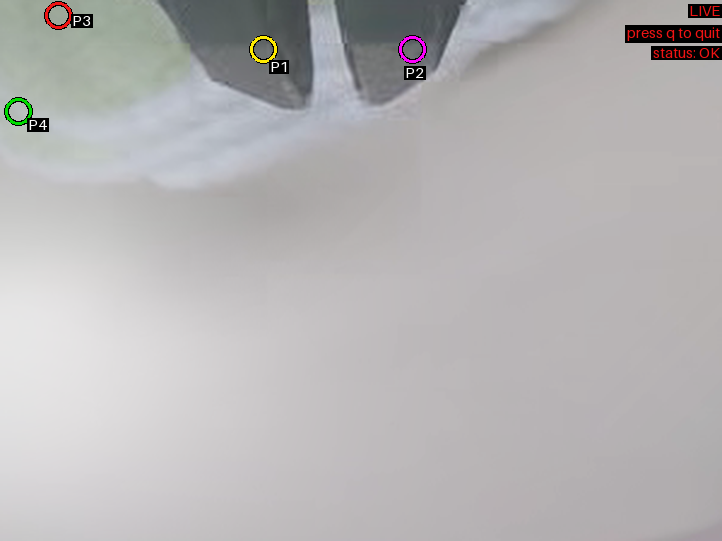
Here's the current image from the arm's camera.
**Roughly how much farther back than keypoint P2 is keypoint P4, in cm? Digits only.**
13.4

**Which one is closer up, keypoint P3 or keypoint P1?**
keypoint P1

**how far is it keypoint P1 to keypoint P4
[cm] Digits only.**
15.4

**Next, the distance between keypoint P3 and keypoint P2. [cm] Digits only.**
14.0

